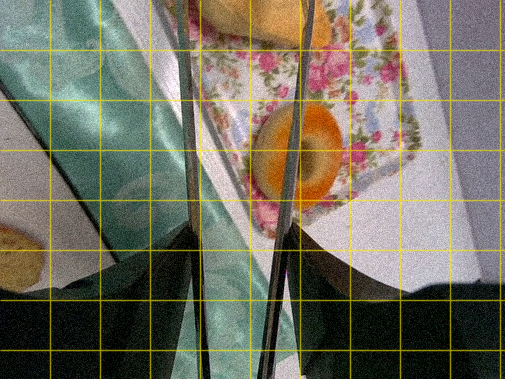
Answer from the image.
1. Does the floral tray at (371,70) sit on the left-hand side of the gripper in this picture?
No.
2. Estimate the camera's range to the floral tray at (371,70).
12.6 in.
